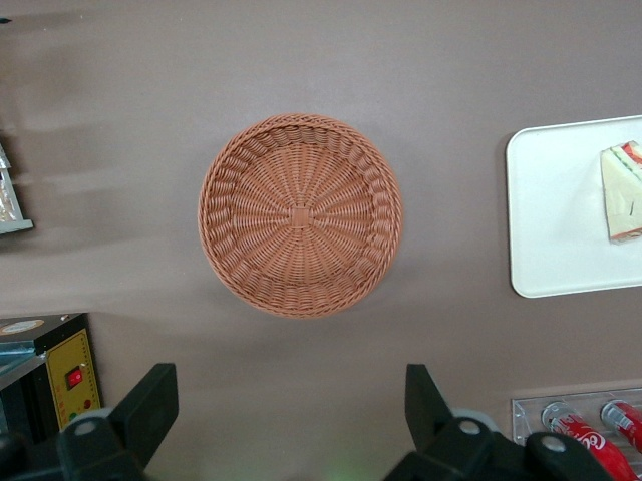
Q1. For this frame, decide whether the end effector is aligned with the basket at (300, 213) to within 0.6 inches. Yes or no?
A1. no

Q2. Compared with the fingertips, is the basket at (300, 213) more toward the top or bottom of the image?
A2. top

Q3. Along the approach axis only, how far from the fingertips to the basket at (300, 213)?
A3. 17.4 inches

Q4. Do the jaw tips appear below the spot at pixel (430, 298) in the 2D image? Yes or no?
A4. yes

